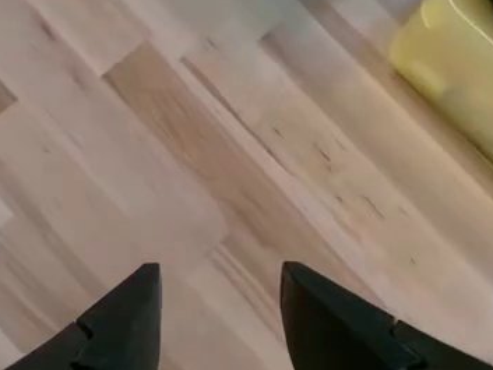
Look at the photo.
In the gripper's camera frame: up or down to point at the yellow bin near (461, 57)?
Answer: up
Moving forward 12 inches along where it's aimed, does the hand stay short of the yellow bin? (Y/N)
Answer: N
Find the left/right offset of the yellow bin relative to the tips of the gripper. Give it in inches. Leave out the unit. Count left as positive.
Answer: -6.0
